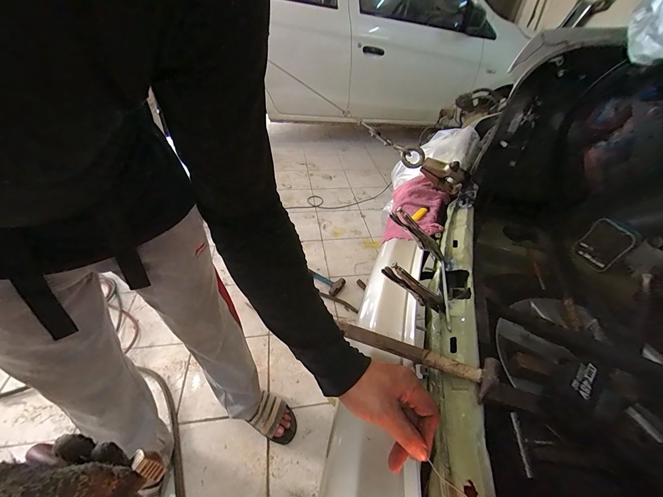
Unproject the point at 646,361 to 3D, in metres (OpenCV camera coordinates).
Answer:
(0.703, 0.253, 0.646)

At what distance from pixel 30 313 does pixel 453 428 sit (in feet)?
2.05

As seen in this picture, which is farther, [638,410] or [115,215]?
[638,410]

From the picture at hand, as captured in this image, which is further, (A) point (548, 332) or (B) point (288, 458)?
(B) point (288, 458)

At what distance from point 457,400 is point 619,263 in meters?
0.97

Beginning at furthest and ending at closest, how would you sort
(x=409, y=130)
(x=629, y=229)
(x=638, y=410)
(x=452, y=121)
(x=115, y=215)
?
(x=409, y=130)
(x=452, y=121)
(x=629, y=229)
(x=638, y=410)
(x=115, y=215)

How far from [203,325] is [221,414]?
20.72 inches

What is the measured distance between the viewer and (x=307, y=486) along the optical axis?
87.6cm

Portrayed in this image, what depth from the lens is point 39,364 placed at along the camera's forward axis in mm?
486

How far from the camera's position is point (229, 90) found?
0.28 m

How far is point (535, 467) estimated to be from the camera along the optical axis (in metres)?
0.51

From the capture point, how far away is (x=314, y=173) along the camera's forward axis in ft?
7.93

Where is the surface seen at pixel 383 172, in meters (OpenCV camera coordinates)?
(0.442, -0.651, 2.477)

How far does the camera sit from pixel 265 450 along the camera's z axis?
93.5 cm

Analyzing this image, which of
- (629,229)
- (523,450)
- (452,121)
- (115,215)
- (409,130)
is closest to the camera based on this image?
(115,215)

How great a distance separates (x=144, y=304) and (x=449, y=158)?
1.38 metres

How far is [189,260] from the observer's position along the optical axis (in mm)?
565

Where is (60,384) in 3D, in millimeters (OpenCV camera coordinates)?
(-492, 246, 526)

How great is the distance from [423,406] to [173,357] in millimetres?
1119

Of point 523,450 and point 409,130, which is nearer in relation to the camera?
point 523,450

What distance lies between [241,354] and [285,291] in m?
0.59

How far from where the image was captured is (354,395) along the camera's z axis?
313mm

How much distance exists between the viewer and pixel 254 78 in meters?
0.27
